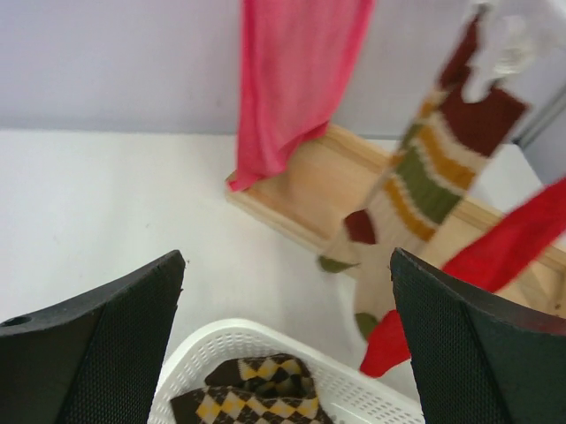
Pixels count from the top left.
Looking at the image, does the white basket at pixel x=352, y=397 sit to the right of the end effector? Format: JSON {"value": true}
How far is it, along the gripper's heading, from the fingertips to the white basket at pixel x=352, y=397? Measure in millimetres. Format: JSON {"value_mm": 12}
